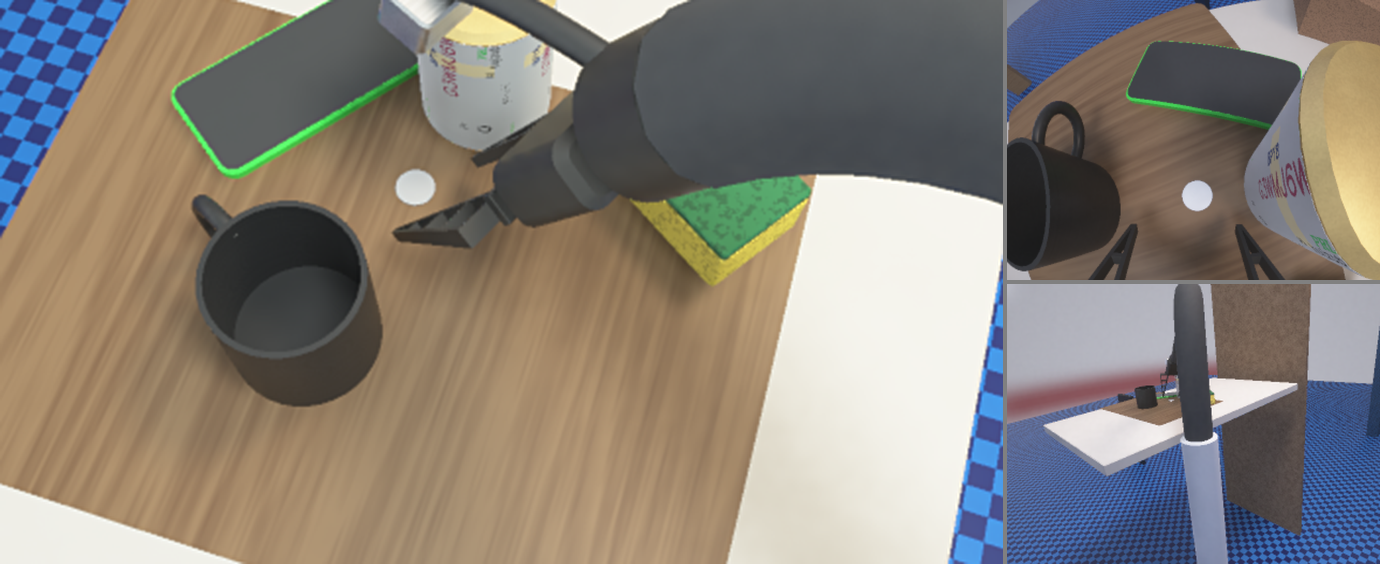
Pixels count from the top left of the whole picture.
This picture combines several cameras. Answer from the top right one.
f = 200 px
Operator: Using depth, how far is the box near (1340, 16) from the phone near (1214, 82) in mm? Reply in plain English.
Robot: Just about 149 millimeters.
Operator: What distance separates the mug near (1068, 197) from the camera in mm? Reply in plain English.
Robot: Roughly 88 millimeters.
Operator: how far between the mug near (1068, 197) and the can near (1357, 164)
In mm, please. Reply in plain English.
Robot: approx 118 millimeters
